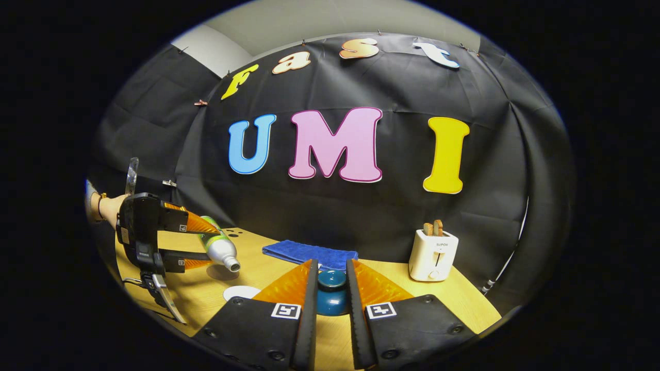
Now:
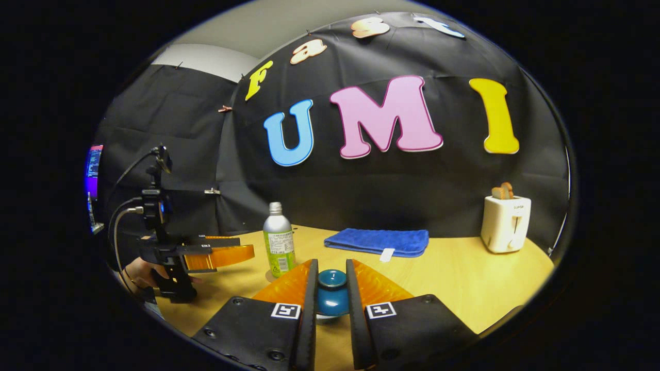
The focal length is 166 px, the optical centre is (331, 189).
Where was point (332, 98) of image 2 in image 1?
[293, 118]
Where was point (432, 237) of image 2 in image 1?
[361, 257]
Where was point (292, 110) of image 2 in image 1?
[256, 121]
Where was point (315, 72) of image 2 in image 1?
[289, 87]
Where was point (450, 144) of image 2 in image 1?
[389, 179]
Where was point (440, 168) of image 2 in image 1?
[375, 199]
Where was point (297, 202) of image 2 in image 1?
[244, 208]
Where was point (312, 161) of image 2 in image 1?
[263, 173]
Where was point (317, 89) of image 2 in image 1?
[284, 106]
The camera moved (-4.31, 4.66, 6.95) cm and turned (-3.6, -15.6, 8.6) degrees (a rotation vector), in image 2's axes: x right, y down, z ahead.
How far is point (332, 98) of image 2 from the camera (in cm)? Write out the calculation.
Match in image 1: (293, 118)
Lens distortion: too large to triangulate
Depth ≈ 61.2 cm
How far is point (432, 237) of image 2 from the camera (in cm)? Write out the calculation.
Match in image 1: (361, 257)
Lens distortion: too large to triangulate
Depth ≈ 52.3 cm
